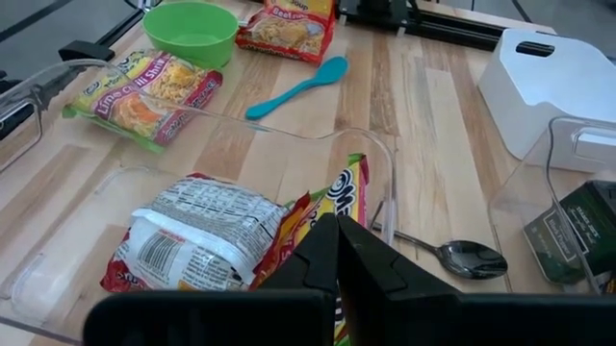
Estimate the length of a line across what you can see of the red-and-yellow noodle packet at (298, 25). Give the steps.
Real size ≈ 12.2 cm
Opposite edges: (252, 16), (332, 33)
Size in pixels = √((332 - 252)² + (33 - 16)²) = 82 px
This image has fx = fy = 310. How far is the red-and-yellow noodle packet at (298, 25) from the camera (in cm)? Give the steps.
Distance = focal length · real size / size in pixels = 310 · 12.2 / 82 = 46.1 cm
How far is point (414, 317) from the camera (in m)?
0.046
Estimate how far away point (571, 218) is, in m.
0.270
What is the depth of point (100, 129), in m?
0.330
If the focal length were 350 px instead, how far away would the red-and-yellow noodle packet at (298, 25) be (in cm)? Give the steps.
Distance = focal length · real size / size in pixels = 350 · 12.2 / 82 = 52.1 cm
